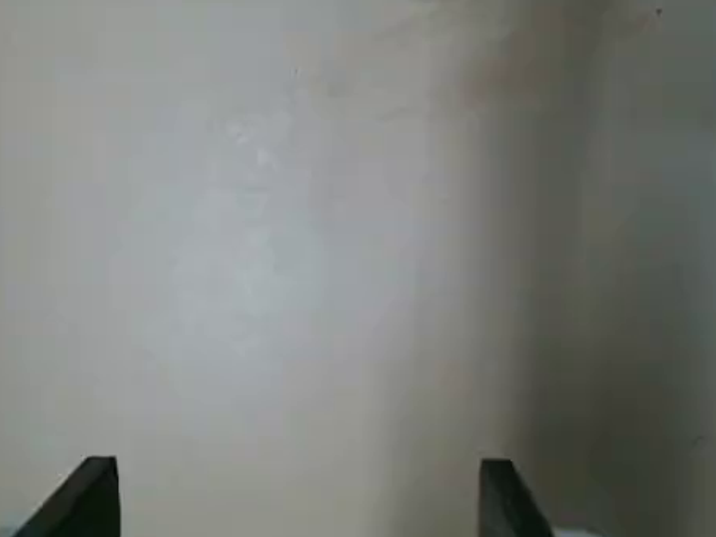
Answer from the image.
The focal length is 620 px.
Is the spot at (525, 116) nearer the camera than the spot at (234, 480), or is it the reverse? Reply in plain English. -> Looks like the spot at (525, 116).
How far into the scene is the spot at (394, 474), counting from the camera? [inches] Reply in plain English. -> Depth: 24.6 in.
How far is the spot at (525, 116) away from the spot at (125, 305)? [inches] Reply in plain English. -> It's about 16.1 in.
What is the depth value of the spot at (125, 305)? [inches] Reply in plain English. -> Around 23.1 in.
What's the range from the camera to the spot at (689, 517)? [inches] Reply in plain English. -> Around 24.6 in.
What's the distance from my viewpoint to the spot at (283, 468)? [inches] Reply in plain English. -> 24.8 in from the camera.
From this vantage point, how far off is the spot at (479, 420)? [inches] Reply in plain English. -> The spot at (479, 420) sits about 23.8 in away.
